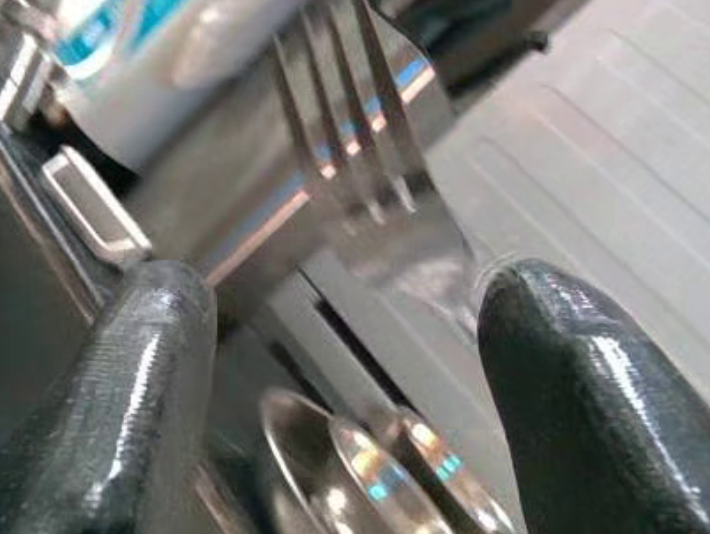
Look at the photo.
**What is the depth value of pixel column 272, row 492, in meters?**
0.313 meters

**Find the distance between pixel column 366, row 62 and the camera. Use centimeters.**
45.2 centimeters

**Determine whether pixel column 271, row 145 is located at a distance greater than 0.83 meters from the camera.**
nope

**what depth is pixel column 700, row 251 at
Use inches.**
26.7 inches

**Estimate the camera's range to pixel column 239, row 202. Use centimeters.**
44.8 centimeters

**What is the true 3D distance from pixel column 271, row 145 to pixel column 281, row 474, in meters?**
0.220 meters

